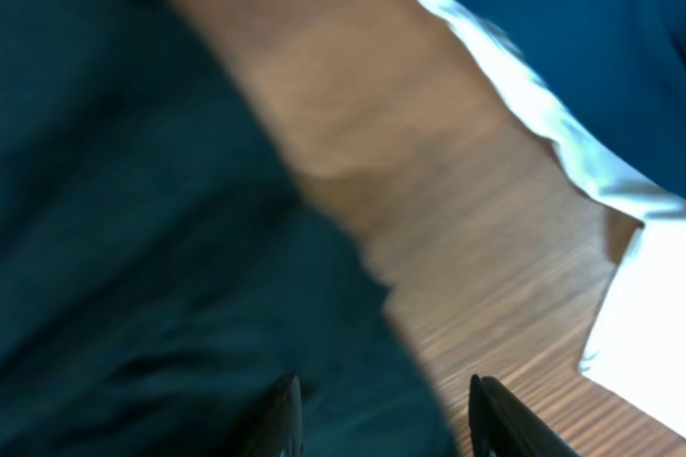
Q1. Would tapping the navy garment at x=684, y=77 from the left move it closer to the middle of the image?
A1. No.

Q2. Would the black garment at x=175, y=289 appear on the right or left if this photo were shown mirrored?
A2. Right.

